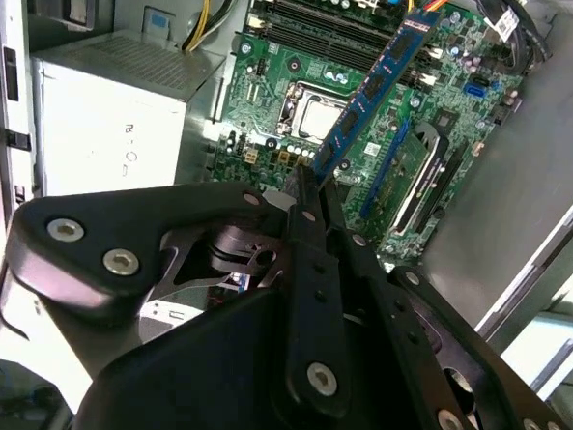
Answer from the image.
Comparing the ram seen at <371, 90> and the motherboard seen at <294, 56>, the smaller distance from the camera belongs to the ram.
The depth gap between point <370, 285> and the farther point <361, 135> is 26.3 cm.
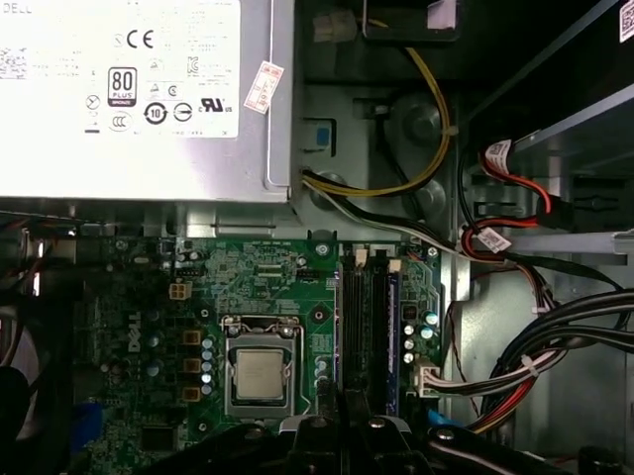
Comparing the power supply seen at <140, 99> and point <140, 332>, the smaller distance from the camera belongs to the power supply seen at <140, 99>.
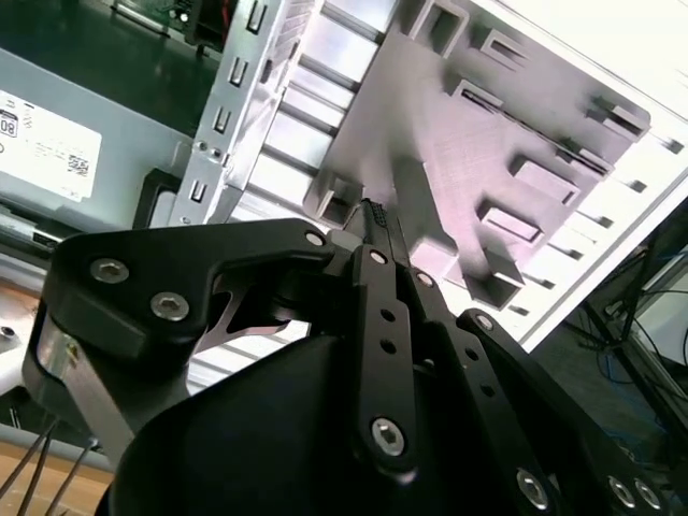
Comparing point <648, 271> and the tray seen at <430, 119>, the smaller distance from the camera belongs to the tray seen at <430, 119>.
